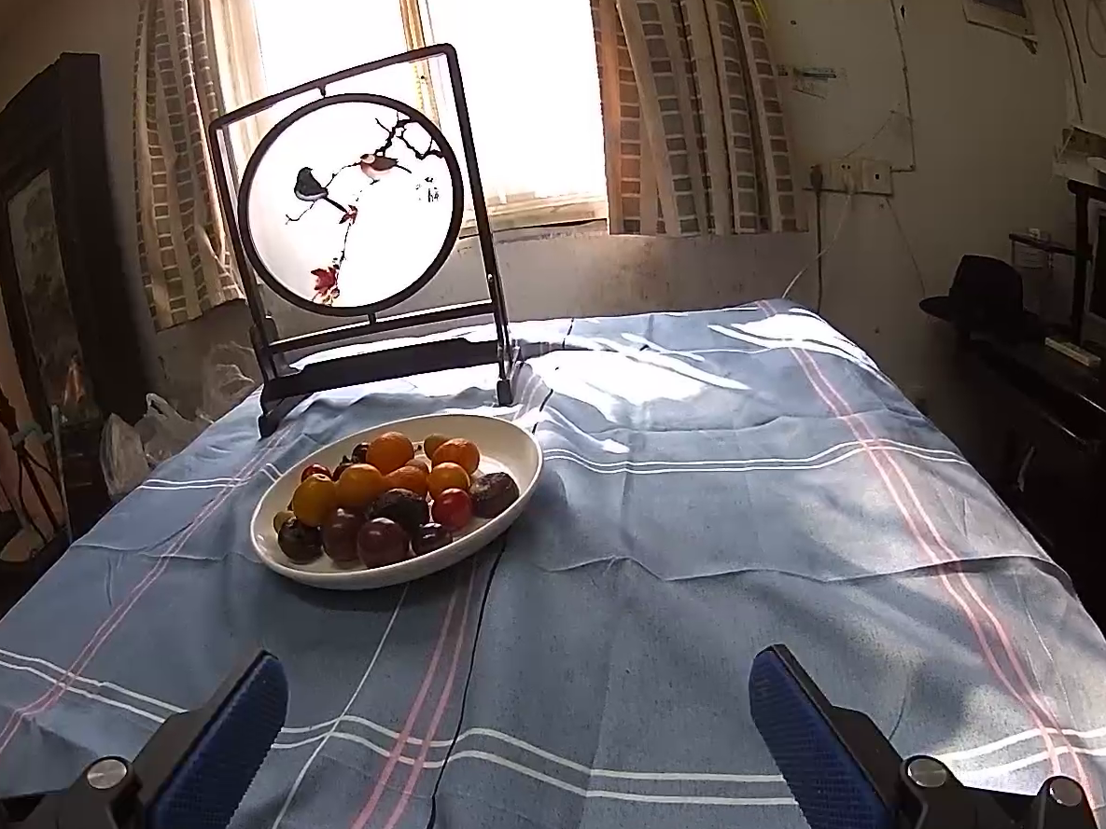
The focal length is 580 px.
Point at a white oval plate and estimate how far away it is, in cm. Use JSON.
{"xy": [508, 447], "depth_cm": 52.1}
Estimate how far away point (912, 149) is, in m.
0.98
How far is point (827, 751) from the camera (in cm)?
7.5
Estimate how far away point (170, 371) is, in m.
1.61
